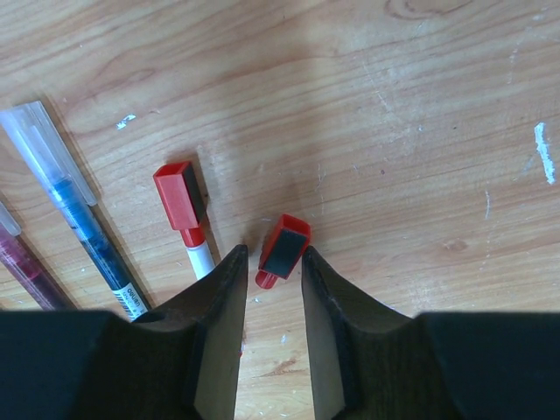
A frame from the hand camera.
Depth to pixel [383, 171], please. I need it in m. 0.131
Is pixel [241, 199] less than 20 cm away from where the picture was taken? yes
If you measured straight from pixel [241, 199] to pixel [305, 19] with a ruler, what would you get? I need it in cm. 6.9
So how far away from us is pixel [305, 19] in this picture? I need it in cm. 10.8
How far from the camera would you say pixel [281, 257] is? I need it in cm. 13.7
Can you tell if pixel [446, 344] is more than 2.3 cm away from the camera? yes
